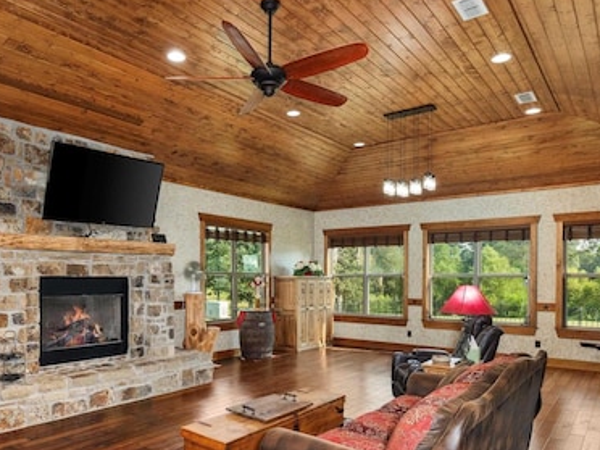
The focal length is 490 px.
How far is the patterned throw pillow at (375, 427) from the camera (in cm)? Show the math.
Edges: (345, 424), (389, 437)
True size: about 30.1 cm
Size in the image = sqrt((389 - 345)^2 + (437 - 424)^2) = 46 px
Distance = focal length * true size / size in the image = 490 * 30.1 / 46 = 320.6 cm
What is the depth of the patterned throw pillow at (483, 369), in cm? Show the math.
Edges: (455, 378), (519, 358)
True size: about 38.2 cm
Size in the image = sqrt((519 - 455)^2 + (378 - 358)^2) = 67 px
Distance = focal length * true size / size in the image = 490 * 38.2 / 67 = 279.4 cm
